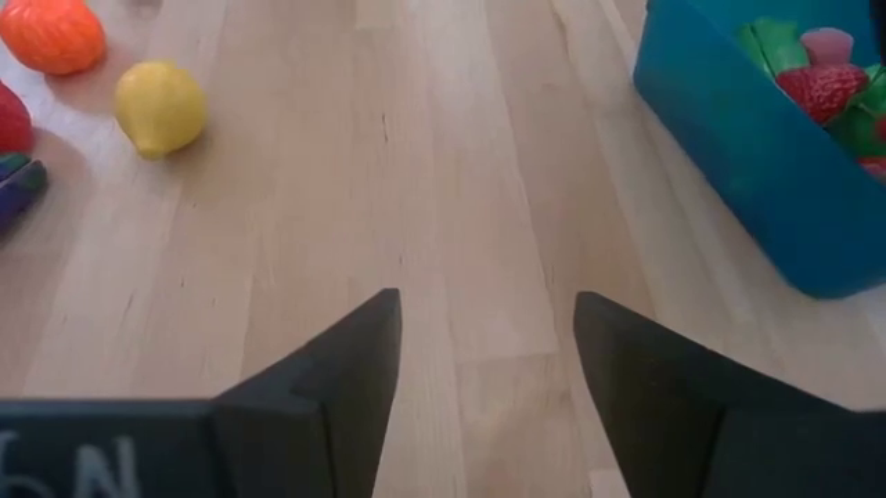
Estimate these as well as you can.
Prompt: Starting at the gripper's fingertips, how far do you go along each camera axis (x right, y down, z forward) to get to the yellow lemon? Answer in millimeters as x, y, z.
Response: (-158, -95, 123)

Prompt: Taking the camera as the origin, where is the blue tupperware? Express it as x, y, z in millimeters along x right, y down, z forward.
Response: (156, -21, 192)

